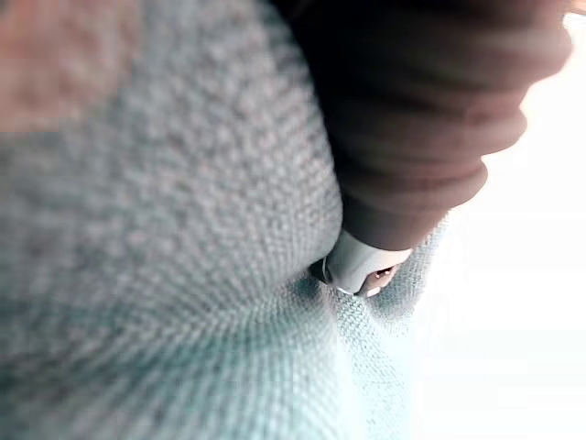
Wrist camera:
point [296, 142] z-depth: 6.9 cm
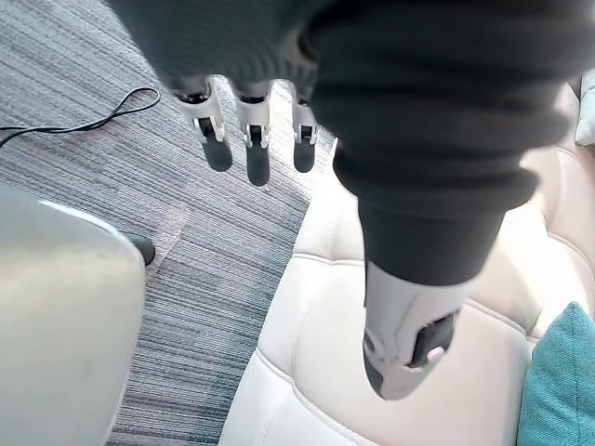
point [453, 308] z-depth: 7.6 cm
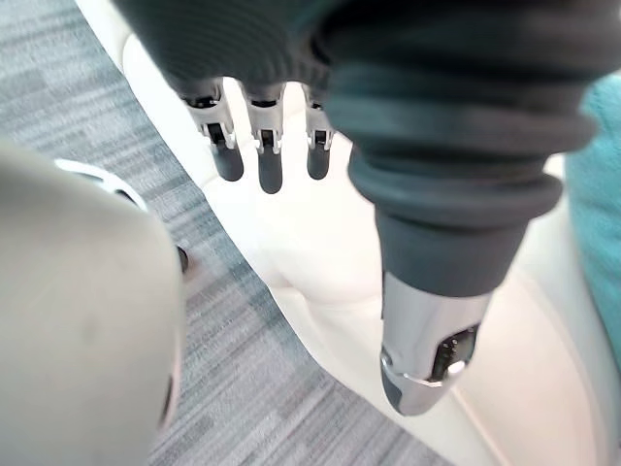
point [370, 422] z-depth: 71.4 cm
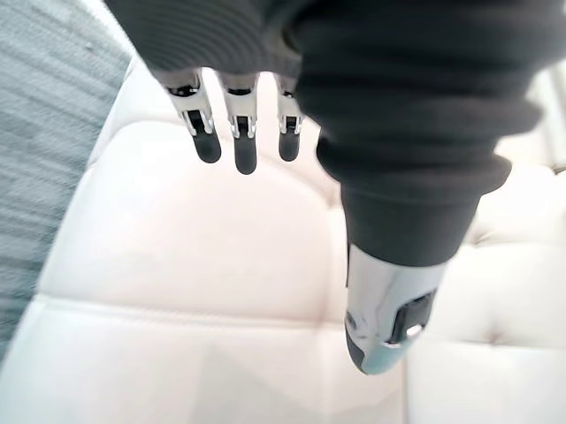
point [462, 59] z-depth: 5.1 cm
